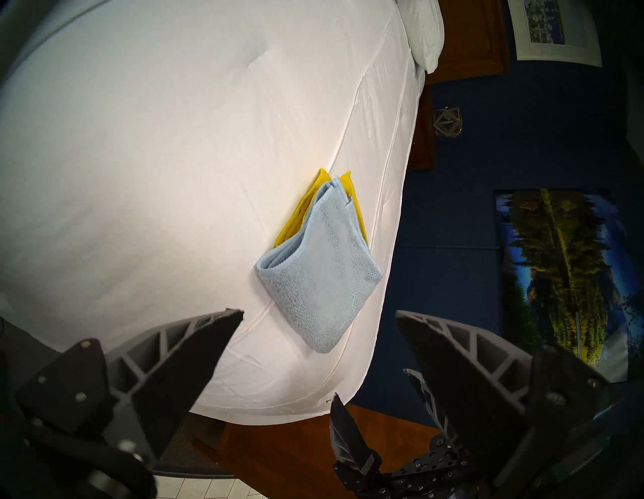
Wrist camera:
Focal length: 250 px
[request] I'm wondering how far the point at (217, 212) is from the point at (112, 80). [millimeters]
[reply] 100
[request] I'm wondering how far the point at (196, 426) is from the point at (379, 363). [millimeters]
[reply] 942
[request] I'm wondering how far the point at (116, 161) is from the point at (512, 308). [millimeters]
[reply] 1429
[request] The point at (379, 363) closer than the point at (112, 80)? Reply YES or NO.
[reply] NO.
